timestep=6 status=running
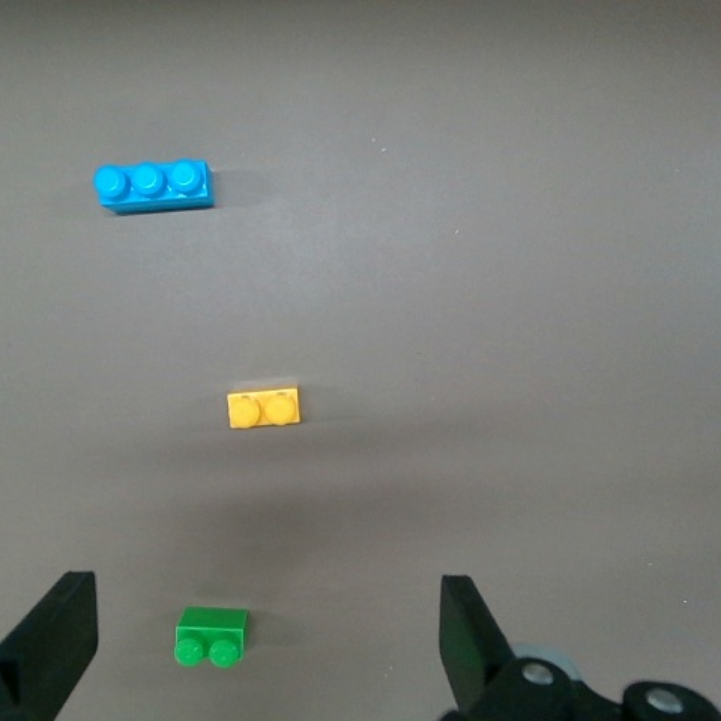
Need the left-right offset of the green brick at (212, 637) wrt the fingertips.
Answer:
left: 7.9 cm
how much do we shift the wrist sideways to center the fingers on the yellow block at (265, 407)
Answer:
left: 2.8 cm
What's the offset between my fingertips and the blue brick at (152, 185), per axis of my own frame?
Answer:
left: 12.1 cm; up: 18.5 cm; forward: 34.0 cm
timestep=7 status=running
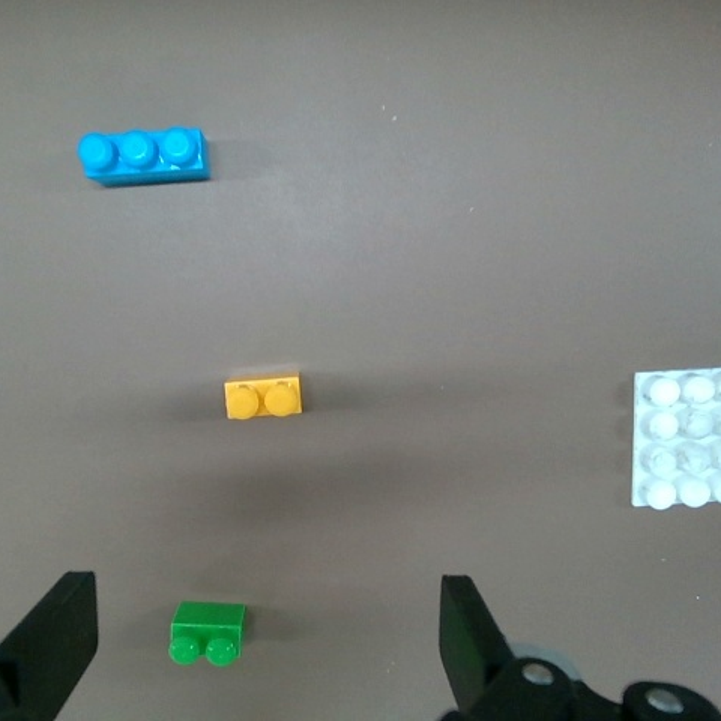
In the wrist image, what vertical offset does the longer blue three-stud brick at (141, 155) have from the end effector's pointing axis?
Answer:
up: 19.9 cm
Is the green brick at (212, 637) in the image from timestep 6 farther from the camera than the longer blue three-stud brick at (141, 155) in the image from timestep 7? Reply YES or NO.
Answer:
YES
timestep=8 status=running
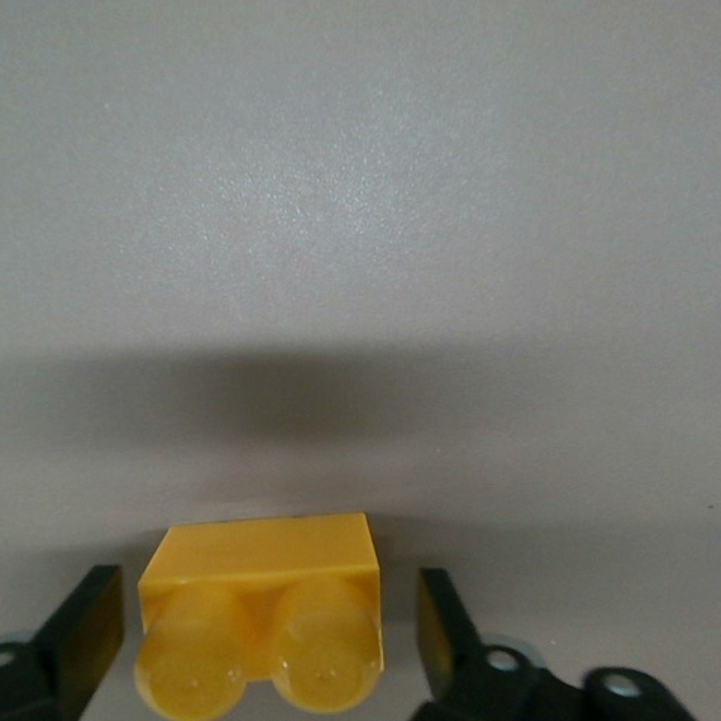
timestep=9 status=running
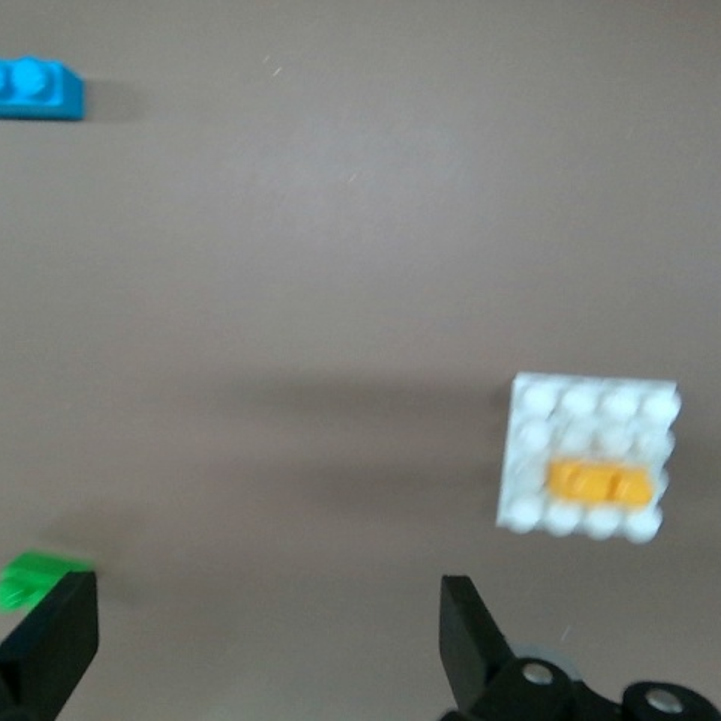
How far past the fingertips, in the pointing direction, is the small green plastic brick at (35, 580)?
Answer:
about 32.7 cm
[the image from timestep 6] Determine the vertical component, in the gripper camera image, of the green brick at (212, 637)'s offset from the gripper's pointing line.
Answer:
down: 22.0 cm
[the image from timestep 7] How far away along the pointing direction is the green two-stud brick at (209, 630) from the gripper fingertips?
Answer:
about 33.4 cm
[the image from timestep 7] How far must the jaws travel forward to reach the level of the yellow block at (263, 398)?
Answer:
about 32.4 cm
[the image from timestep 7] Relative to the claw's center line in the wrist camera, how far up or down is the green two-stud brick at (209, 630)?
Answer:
down: 20.2 cm
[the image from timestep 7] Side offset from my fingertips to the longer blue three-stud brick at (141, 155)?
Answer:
left: 11.8 cm
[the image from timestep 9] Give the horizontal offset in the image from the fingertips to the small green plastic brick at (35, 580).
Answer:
left: 22.8 cm
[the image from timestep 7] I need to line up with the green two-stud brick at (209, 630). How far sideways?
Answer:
left: 7.8 cm
